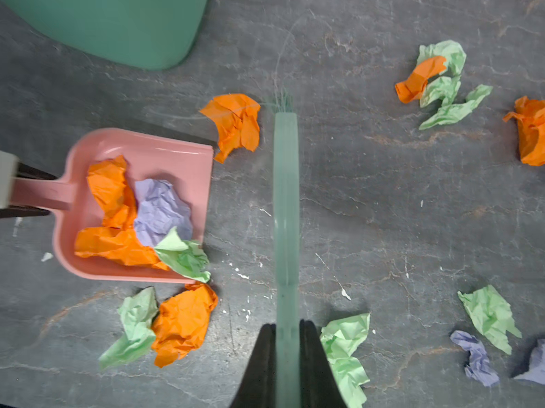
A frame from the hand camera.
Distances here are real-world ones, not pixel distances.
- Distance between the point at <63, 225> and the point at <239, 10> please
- Just about 303 mm.
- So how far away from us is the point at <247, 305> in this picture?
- Its depth is about 269 mm.
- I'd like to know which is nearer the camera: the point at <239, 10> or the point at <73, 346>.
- Going with the point at <73, 346>.
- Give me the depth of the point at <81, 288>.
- About 259 mm from the camera.
